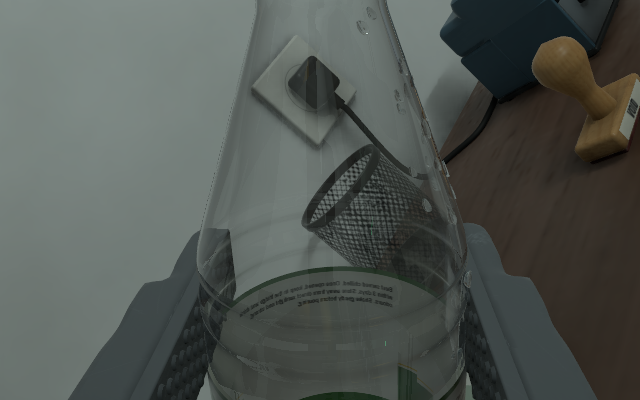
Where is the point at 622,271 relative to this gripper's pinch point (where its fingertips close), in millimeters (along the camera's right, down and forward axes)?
(145, 19, 125)

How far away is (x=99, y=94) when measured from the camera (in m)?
0.474

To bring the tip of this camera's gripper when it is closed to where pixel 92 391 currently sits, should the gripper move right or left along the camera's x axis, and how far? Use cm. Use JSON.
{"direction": "left", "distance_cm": 4.4}

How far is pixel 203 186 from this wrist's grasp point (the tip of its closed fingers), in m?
0.351

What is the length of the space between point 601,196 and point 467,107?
31.4 cm

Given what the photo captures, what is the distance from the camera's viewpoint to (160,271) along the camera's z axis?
46.0cm

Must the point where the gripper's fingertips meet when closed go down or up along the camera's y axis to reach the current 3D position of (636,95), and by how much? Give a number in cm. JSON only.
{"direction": "up", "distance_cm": 8.2}

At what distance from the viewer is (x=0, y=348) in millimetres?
396

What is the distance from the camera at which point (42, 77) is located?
0.456m

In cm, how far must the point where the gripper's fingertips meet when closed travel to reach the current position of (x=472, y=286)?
4.6

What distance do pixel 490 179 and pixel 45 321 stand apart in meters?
0.355

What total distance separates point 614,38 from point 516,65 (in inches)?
3.16

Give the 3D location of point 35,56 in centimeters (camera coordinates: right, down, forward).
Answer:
(-22.4, -11.3, 45.8)

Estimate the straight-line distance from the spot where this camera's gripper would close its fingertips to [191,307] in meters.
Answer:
0.051

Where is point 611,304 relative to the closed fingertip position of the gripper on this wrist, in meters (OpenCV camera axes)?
(0.135, 0.034, 0.116)

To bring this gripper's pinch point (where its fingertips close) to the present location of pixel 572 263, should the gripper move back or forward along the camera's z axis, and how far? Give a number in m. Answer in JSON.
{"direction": "forward", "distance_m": 0.159}

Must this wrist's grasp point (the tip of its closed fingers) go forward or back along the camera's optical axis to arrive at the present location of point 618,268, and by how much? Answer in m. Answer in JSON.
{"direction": "forward", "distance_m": 0.128}

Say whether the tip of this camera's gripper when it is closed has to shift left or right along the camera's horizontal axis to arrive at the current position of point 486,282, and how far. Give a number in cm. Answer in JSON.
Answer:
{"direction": "right", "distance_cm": 3.1}

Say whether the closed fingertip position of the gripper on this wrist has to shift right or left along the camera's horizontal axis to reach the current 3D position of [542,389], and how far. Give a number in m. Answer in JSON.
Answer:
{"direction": "right", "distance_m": 0.031}

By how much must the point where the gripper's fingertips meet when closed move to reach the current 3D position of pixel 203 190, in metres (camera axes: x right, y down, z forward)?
(-0.105, -0.024, 0.332)
